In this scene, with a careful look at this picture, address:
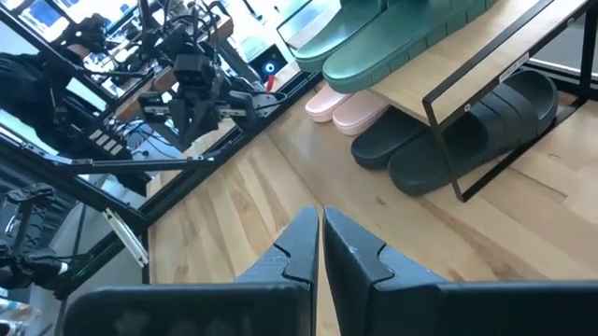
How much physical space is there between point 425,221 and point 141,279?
1.868ft

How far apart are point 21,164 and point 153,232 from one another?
28.1 centimetres

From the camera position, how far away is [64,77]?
1548 millimetres

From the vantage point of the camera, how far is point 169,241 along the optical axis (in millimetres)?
659

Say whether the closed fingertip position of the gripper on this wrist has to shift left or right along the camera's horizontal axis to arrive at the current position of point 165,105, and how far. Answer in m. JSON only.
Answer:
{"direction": "left", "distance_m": 0.234}

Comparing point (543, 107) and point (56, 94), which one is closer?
point (543, 107)

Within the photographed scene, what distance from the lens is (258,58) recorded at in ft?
6.623

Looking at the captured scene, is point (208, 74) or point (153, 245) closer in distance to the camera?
point (208, 74)

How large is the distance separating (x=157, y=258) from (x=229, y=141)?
0.998ft

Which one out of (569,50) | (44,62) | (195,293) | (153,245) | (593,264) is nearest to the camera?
(195,293)

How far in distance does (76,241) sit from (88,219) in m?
0.238

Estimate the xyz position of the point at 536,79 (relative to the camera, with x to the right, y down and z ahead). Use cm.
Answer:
(31.4, -11.4, 39.3)

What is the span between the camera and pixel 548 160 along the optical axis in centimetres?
36.3

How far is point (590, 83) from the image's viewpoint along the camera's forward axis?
36.9 cm

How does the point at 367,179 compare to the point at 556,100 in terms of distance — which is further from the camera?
the point at 367,179

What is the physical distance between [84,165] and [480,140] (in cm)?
69.6

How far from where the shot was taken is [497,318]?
0.115 ft

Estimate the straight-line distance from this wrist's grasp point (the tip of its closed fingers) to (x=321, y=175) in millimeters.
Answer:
433

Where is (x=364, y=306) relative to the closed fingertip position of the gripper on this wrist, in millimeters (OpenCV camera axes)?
(4, 12, -44)

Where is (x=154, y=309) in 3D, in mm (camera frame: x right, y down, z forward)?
(-16, 16, 34)

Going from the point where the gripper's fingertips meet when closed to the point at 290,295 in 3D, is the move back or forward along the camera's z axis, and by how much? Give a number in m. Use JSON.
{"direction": "back", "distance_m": 0.075}

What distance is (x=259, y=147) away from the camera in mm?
700

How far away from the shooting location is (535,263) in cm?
31.0

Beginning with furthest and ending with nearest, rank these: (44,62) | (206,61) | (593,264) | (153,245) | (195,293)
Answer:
1. (44,62)
2. (153,245)
3. (206,61)
4. (593,264)
5. (195,293)

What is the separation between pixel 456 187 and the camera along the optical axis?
1.197ft

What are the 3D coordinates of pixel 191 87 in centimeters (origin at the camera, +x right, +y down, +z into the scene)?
(-18.2, -13.7, 52.3)
